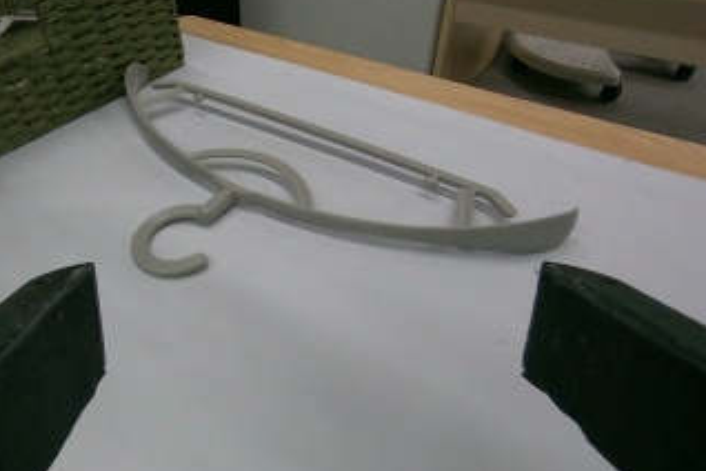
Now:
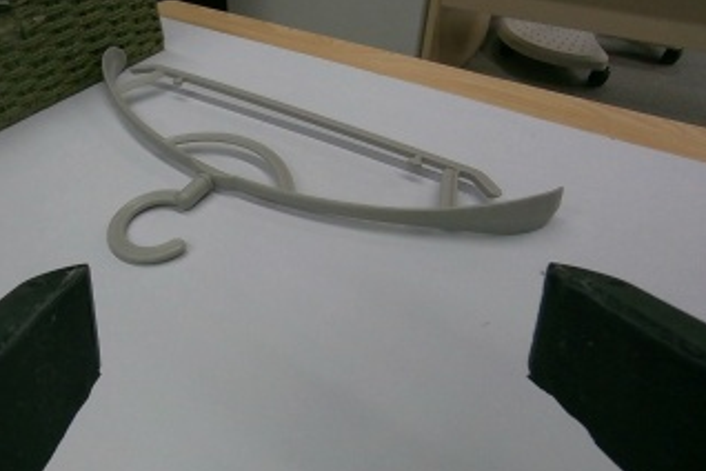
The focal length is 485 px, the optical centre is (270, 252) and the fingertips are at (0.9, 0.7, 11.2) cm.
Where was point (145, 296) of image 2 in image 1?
[168, 308]
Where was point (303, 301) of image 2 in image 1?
[321, 315]
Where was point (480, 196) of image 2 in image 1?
[496, 216]
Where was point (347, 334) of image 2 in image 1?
[364, 348]
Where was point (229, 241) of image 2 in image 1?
[250, 255]
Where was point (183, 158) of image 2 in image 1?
[204, 174]
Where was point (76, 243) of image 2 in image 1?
[99, 255]
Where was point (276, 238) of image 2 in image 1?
[295, 253]
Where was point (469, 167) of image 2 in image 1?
[485, 187]
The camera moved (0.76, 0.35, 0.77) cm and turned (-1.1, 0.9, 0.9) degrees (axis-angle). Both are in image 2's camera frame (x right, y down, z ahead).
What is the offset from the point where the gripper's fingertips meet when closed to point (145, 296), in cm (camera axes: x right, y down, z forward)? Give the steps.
In image 1: (168, 308)
Lens distortion: small
Corrected for the turn = (168, 308) rotated by (1.1, -0.9, -0.9) degrees = (161, 300)
Shift in x = 161 - 145 = 16 px
Pixels from centre = 161 - 270 = -109 px
Depth = (focal length · move right - pixels from centre · move ahead) / shift = (485 · 0.76 - (-109) · 0.77) / 16 = (368.6 - (-83.93)) / 16 = 452.53 / 16 = 28.3 cm
Right of the camera = (x - centre x) · depth / focal length = (145 - 270) · 28.3 / 485 = -7.3 cm
Down from the camera = (y - centre y) · depth / focal length = (296 - 252) · 28.3 / 485 = 2.6 cm
From the fingertips = (right, down, depth) - fingertips = (-7.3, 2.6, 28.3) - (0.9, 0.7, 11.2) = (-8.2, 1.9, 17.1) cm
Would the fingertips close on that exact spot? no
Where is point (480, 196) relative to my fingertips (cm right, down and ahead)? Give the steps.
In image 1: (496, 216)
Lens distortion: small
Corrected for the turn = (496, 216) rotated by (1.1, -0.9, -0.9) degrees = (487, 203)
Shift in x = 487 - 480 = 7 px, too small to triangulate
Depth ≈ 32.0 cm
Right of the camera = (x - centre x) · depth / focal length = (480 - 270) · 32.0 / 485 = 13.9 cm
Down from the camera = (y - centre y) · depth / focal length = (196 - 252) · 32.0 / 485 = -3.7 cm
From the fingertips = (right, down, depth) - fingertips = (13.9, -3.7, 32.0) - (0.9, 0.7, 11.2) = (13.0, -4.4, 20.8) cm
Would the fingertips close on that exact spot? no
